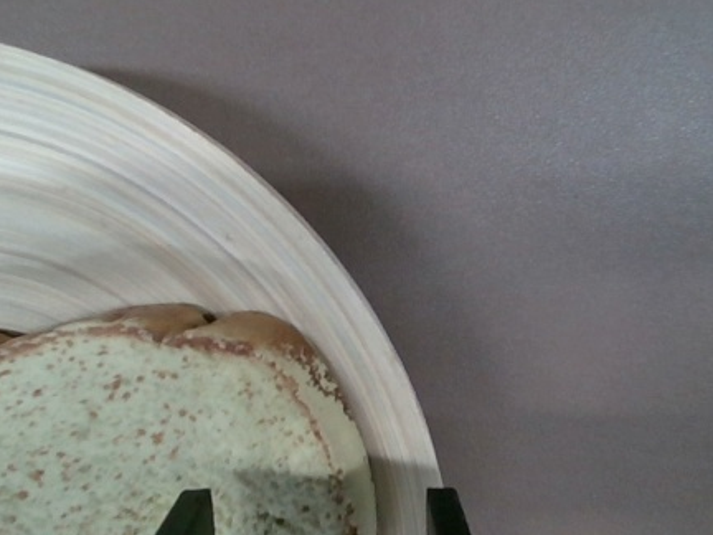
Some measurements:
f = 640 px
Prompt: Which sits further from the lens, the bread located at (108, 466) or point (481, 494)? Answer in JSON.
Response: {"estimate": "point (481, 494)"}

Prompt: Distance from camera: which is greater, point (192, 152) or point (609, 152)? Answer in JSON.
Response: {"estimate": "point (609, 152)"}

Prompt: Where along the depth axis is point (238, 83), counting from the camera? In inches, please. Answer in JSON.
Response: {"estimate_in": 7.6}

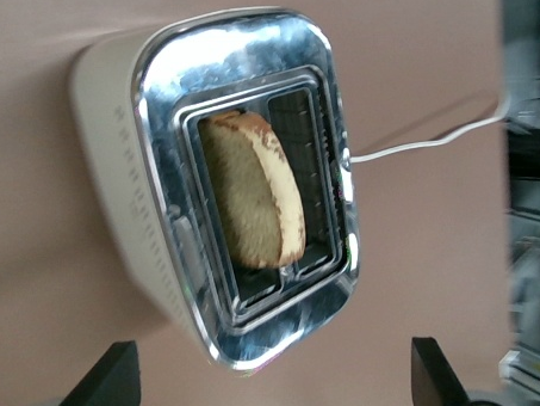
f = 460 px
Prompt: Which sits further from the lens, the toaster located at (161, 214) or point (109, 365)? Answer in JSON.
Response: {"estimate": "toaster located at (161, 214)"}

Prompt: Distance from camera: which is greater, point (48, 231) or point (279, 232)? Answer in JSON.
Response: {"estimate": "point (48, 231)"}

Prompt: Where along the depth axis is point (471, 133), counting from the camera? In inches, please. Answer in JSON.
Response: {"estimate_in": 28.9}

